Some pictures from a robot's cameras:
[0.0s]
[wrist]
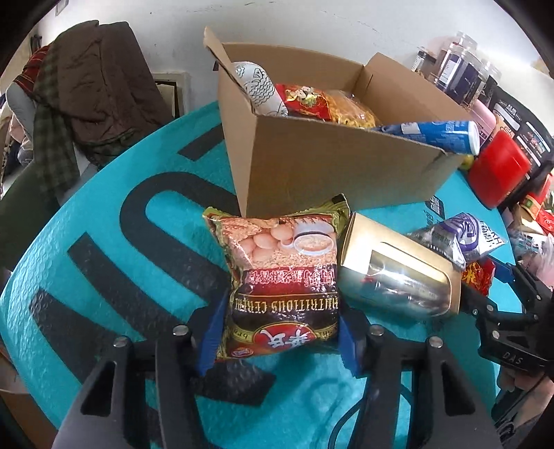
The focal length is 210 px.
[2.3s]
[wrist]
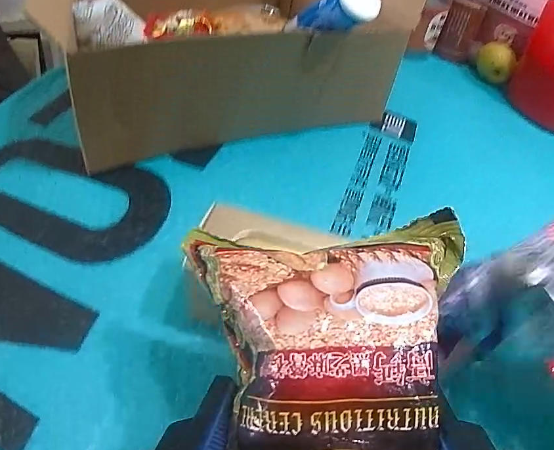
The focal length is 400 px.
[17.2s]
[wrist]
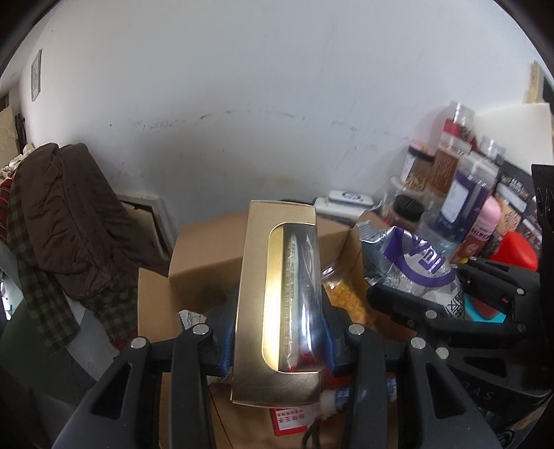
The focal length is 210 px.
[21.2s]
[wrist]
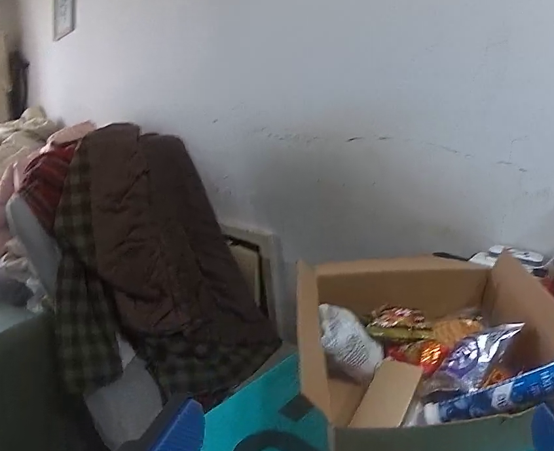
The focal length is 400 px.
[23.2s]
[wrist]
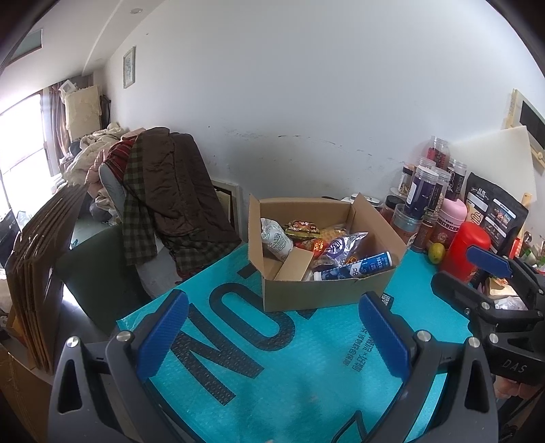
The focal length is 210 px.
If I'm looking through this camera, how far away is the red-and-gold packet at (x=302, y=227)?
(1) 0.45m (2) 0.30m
(1)
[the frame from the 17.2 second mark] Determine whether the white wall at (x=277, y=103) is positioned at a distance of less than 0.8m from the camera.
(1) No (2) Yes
(2)
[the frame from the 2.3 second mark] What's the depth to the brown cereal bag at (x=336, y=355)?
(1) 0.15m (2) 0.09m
(2)
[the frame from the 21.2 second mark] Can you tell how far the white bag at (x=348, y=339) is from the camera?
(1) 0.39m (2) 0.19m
(1)
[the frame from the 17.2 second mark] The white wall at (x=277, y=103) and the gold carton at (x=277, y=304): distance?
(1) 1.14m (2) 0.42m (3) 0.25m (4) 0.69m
(2)
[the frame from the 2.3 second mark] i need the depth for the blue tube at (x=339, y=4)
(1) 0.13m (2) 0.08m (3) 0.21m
(3)
